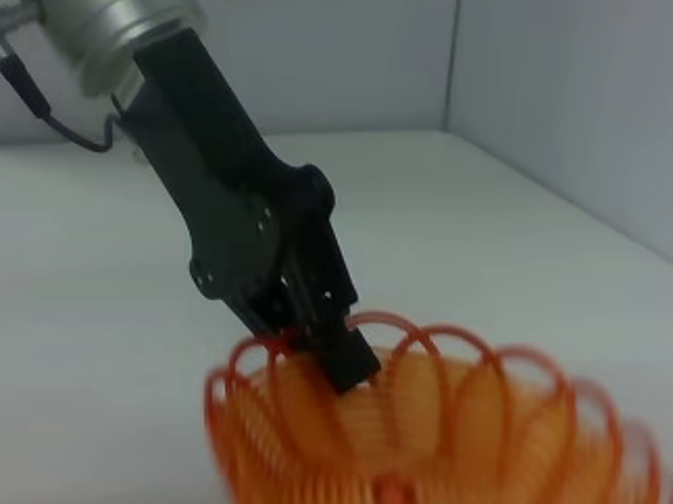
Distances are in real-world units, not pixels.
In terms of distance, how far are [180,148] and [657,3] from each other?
0.41 meters

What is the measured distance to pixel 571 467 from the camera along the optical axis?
1.403 ft

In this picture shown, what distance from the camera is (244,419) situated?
433mm

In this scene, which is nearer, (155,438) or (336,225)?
(155,438)

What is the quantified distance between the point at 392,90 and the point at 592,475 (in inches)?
23.58

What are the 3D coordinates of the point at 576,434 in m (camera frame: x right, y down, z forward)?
(0.081, 0.061, 0.434)

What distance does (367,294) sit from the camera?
675 millimetres

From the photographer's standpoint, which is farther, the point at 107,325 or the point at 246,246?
the point at 107,325

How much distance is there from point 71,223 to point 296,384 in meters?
0.34

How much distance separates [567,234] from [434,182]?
4.64 inches

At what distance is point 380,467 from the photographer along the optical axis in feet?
1.46

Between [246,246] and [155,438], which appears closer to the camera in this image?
[246,246]

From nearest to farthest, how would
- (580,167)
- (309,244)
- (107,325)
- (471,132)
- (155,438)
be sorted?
1. (309,244)
2. (155,438)
3. (107,325)
4. (580,167)
5. (471,132)

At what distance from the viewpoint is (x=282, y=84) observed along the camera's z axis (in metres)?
0.95

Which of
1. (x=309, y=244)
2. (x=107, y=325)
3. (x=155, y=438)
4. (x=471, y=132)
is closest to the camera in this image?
(x=309, y=244)

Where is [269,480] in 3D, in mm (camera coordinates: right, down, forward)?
(-22, 76, 429)

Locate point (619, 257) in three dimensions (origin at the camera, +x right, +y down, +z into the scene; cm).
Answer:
(16.9, 0.3, 76.0)

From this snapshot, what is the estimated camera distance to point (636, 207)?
0.78 meters

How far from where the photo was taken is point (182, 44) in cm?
43.1

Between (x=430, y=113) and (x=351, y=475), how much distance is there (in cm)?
59.9

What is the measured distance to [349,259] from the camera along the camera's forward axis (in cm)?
72.3

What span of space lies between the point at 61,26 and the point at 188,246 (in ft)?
0.97

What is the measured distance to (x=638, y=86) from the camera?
76.8cm
